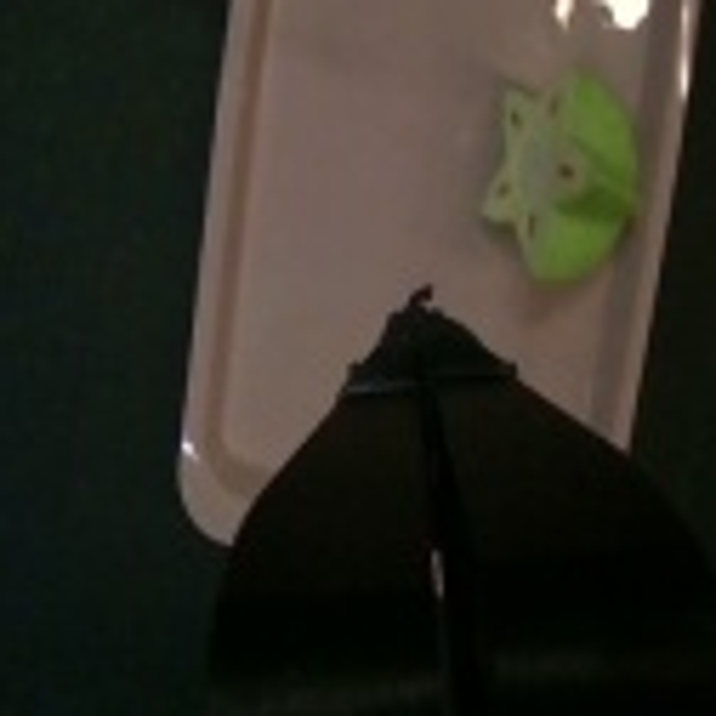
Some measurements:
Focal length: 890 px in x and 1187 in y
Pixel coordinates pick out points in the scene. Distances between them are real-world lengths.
Between the point at x=252, y=309 and the point at x=2, y=542, the distance is 96 mm.
A string stretched from the point at x=14, y=14 to the point at x=99, y=411 would measure 94 mm.
The camera sees the point at x=14, y=315 at a depth of 273 mm.
The point at x=2, y=542 appears at a camera distance of 290 mm.
